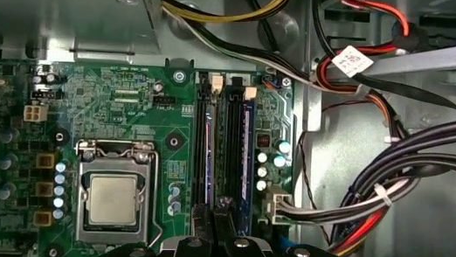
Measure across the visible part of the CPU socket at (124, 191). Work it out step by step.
Actual span: about 4.9 cm
Edges: (79, 192), (156, 191)
Apparent span = sqrt((156 - 79)^2 + (192 - 191)^2) = 77 px
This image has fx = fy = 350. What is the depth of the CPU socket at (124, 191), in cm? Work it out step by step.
Distance from the camera = focal length * actual span / apparent span = 350 * 4.9 / 77 = 22.3 cm
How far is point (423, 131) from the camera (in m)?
0.180
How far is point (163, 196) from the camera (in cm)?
22.9
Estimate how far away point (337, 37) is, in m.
0.245
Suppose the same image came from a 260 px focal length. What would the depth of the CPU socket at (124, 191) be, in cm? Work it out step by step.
Distance from the camera = focal length * actual span / apparent span = 260 * 4.9 / 77 = 16.5 cm
